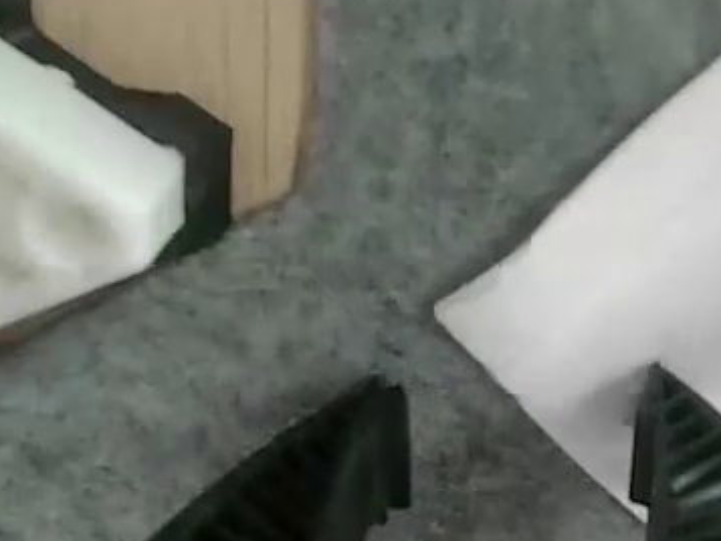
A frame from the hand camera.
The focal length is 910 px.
Question: Guess how far the bare grey bench at pixel <429, 55> is from the lens. Give it in inches. Tell me briefly.
Answer: Approximately 4in.

Question: Please report the distance between the lens and the spot at pixel <15, 138>. Give it in inches. Tell me briefly.
Answer: I'd estimate 4in.

Question: Would the spot at pixel <360, 57> be more than 2in from the camera in this shot? (Y/N)
Answer: Y

Question: Tell me if the spot at pixel <360, 414> is nearer to the camera than 9in. (Y/N)
Answer: Y

Question: Where along the depth axis is the spot at pixel <265, 301>, counting from the camera? Give it in inches. Tell me briefly.
Answer: Approximately 5in.

Question: From the spot at pixel <360, 414>, how far is the spot at pixel <358, 53>? Give it in inches. Tell me briefly.
Answer: That's roughly 2in.

